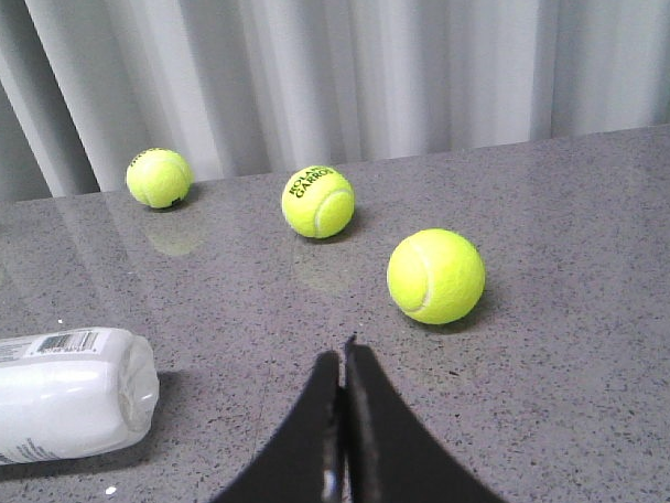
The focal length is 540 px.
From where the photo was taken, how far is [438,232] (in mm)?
379

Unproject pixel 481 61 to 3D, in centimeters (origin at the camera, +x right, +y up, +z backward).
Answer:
(16.8, 21.9, -62.3)

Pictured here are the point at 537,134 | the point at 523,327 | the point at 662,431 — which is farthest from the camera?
the point at 537,134

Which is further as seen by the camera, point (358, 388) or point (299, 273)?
point (299, 273)

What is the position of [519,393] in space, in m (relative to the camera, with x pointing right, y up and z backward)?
(0.111, -0.085, -0.331)

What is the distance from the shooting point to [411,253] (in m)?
0.369

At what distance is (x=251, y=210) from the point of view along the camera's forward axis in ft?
1.930

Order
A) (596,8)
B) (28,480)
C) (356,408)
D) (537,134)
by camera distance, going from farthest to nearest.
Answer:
(537,134) > (596,8) > (28,480) > (356,408)

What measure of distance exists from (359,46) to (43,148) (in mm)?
407

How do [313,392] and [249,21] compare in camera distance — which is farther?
[249,21]

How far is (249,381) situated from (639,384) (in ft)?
0.797

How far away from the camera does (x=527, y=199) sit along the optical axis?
528mm

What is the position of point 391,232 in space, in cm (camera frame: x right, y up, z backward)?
(5.3, 1.8, -51.0)

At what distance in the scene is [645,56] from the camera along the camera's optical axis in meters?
0.610

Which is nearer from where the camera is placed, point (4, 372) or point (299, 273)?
point (4, 372)

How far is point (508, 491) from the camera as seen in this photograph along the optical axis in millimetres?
281

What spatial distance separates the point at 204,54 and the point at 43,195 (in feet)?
1.023

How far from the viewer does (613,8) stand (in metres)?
0.592

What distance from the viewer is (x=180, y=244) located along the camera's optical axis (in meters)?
0.546

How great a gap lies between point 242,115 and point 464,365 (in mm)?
443

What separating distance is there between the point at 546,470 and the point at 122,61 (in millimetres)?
605

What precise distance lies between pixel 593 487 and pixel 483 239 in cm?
23.7

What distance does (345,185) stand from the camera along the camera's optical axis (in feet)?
1.620
